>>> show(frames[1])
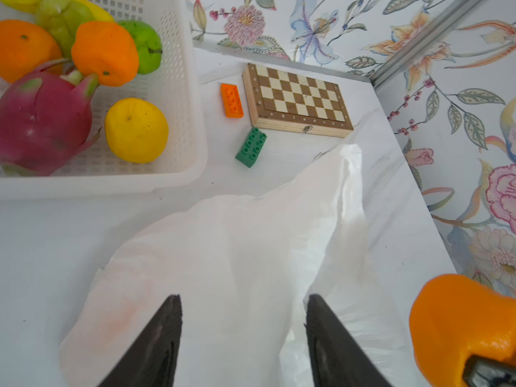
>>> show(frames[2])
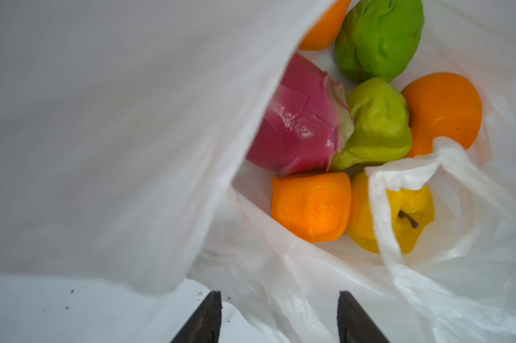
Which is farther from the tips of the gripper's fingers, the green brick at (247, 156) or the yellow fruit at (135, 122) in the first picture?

the green brick

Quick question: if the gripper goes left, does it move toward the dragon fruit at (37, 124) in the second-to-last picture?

yep

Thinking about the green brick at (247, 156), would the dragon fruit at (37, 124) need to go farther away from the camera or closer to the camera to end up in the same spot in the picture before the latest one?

farther

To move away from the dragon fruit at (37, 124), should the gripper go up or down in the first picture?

down

